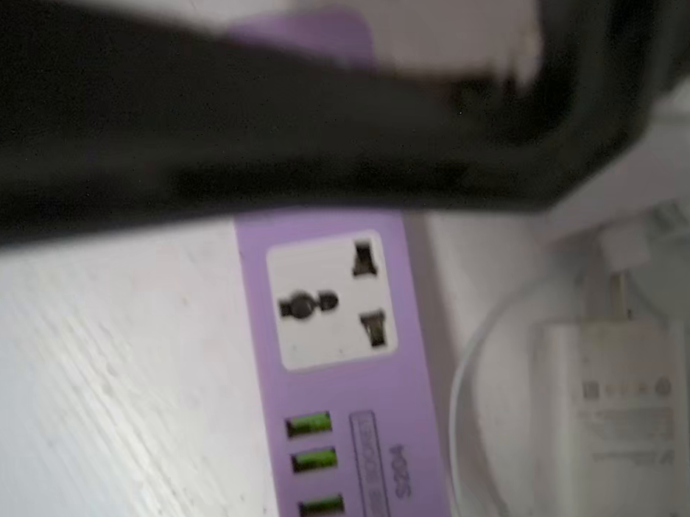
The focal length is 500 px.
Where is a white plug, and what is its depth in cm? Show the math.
Location: (611, 367)
Edge pixels: (535, 431), (688, 424)
Apparent size = sqrt((688 - 535)**2 + (431 - 424)**2) = 153 px
Real size ~ 4.7 cm
Distance = focal length * real size / apparent size = 500 * 4.7 / 153 = 15.4 cm
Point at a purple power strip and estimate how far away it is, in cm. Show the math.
Location: (370, 392)
Edge pixels: (263, 411), (429, 384)
Apparent size = sqrt((429 - 263)**2 + (411 - 384)**2) = 168 px
Real size ~ 4.8 cm
Distance = focal length * real size / apparent size = 500 * 4.8 / 168 = 14.3 cm
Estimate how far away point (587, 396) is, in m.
0.155
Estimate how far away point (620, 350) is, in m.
0.157
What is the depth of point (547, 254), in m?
0.182
